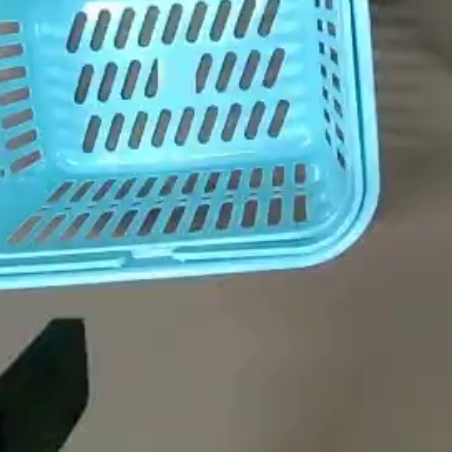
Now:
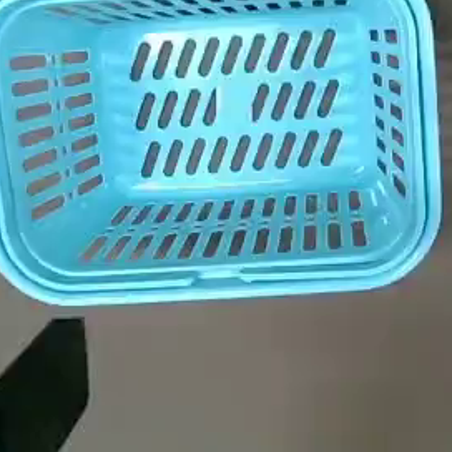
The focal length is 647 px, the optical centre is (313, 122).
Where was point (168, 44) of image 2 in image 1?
[105, 13]
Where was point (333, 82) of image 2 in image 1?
[278, 51]
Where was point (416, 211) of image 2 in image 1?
[354, 184]
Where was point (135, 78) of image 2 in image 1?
[72, 50]
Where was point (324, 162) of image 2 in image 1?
[271, 134]
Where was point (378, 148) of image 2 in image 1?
[324, 119]
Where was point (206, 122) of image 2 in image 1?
[148, 94]
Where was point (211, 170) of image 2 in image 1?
[155, 144]
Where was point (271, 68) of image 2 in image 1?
[214, 38]
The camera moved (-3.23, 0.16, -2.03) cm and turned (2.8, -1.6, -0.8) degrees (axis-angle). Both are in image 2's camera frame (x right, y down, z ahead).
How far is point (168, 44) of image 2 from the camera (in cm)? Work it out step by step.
Same point in image 1: (105, 13)
Lens distortion: small
Without the rotation = (105, 13) rotated by (-2.8, 1.6, 0.8) degrees = (127, 43)
Parallax in x = 127 − 168 = -41 px
Pixels from centre = 127 − 313 = -186 px
Depth = (focal length × move right − pixels from centre × move ahead) ÷ parallax = (647 × (-3.23) − (-186) × (-2.03)) ÷ (-41) = (-2089.81 − 377.58) ÷ (-41) = -2467.39 ÷ (-41) = 60.2 cm
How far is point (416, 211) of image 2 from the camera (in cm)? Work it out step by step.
Same point in image 1: (354, 184)
Lens distortion: small
Without the rotation = (354, 184) rotated by (-2.8, 1.6, 0.8) degrees = (371, 217)
Parallax in x = 371 − 416 = -45 px
Pixels from centre = 371 − 313 = 58 px
Depth = (focal length × move right − pixels from centre × move ahead) ÷ parallax = (647 × (-3.23) − 58 × (-2.03)) ÷ (-45) = (-2089.81 − (-117.74)) ÷ (-45) = -1972.07 ÷ (-45) = 43.8 cm
